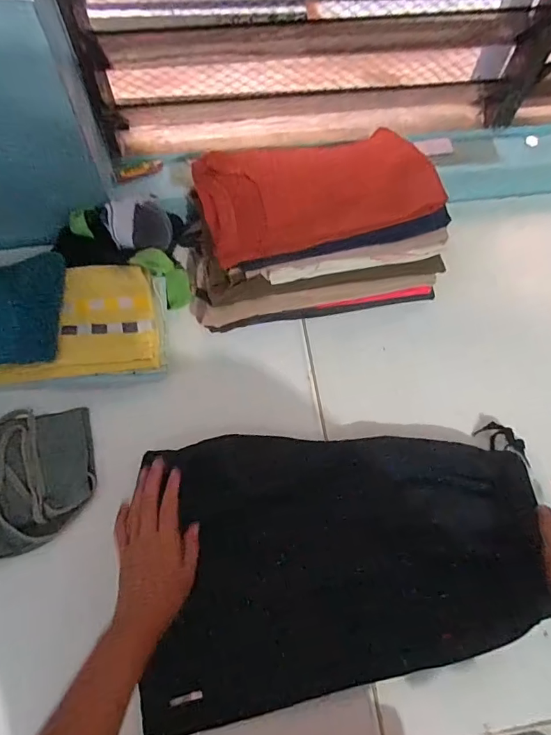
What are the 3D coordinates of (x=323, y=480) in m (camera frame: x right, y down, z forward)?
(0.059, 0.140, 0.562)

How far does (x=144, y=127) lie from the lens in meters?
0.673

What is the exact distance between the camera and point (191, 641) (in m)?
0.488

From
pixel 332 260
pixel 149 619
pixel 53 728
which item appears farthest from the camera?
pixel 332 260

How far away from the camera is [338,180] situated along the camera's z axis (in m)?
0.570

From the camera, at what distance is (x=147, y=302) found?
1.951 feet

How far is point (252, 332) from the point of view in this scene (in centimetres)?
63.4

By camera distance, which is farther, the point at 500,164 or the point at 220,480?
the point at 500,164

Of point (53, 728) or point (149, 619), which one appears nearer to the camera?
point (53, 728)

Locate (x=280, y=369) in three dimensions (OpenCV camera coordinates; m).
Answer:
(0.007, 0.002, 0.622)

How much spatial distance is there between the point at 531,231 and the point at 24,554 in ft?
2.770

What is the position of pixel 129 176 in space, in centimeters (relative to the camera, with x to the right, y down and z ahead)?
(-21.2, -27.8, 64.1)

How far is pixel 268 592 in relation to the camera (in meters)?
0.526

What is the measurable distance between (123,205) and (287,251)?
232mm

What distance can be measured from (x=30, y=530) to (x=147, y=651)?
0.699 ft

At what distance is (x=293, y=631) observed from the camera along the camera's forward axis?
51.2 cm

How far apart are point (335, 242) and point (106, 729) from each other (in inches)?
21.28

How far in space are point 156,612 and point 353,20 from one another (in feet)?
2.515

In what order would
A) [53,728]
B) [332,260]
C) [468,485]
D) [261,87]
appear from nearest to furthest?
[53,728] < [468,485] < [332,260] < [261,87]

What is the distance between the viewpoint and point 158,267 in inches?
24.04

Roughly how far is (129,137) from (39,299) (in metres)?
0.287

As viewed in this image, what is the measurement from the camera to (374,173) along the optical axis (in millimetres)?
567

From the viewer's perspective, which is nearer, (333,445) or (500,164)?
(333,445)
